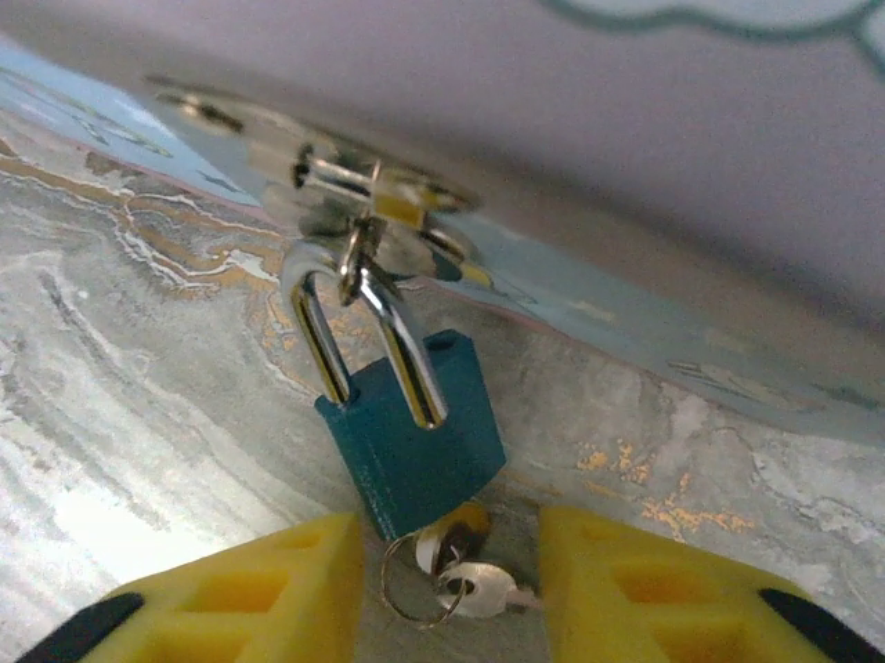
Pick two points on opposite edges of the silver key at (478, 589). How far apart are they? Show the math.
Actual size: about 1.7 cm
Edges: (437, 586), (535, 594)
Size in the image = sqrt((535 - 437)^2 + (594 - 586)^2) = 98 px
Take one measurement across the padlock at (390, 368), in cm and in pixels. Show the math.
Actual size: about 2.5 cm
Edges: (315, 407), (459, 334)
Size in the image = sqrt((459 - 315)^2 + (407 - 334)^2) = 161 px
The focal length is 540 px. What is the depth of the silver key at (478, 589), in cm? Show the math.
Depth = focal length * actual size / size in the image = 540 * 1.7 / 98 = 9.4 cm
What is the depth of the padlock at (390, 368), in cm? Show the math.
Depth = focal length * actual size / size in the image = 540 * 2.5 / 161 = 8.4 cm
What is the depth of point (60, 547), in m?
0.097
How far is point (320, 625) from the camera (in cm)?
6.9
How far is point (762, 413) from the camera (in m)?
0.089
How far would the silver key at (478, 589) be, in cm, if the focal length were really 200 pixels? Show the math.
Depth = focal length * actual size / size in the image = 200 * 1.7 / 98 = 3.5 cm
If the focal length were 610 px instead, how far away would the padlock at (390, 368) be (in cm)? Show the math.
Depth = focal length * actual size / size in the image = 610 * 2.5 / 161 = 9.5 cm
